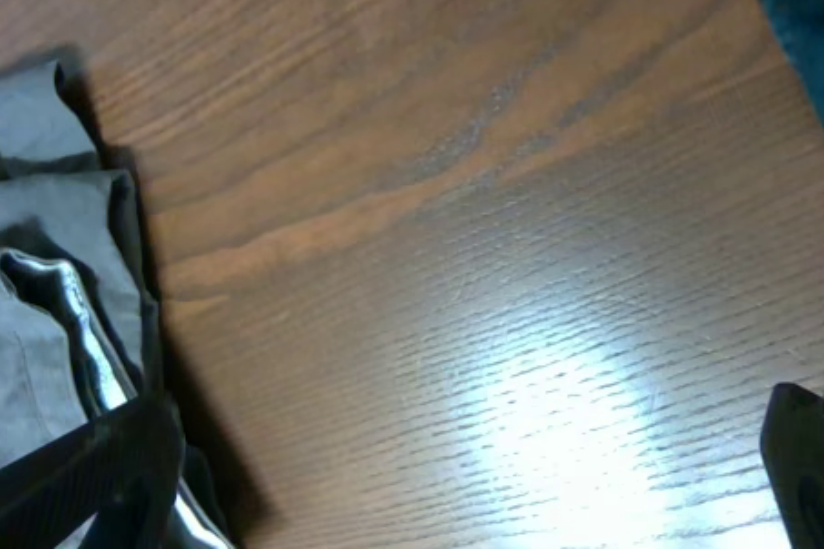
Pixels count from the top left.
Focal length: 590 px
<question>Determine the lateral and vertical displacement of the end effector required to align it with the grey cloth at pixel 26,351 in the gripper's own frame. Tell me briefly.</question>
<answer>Move 0.22 m left and 0.11 m down.</answer>
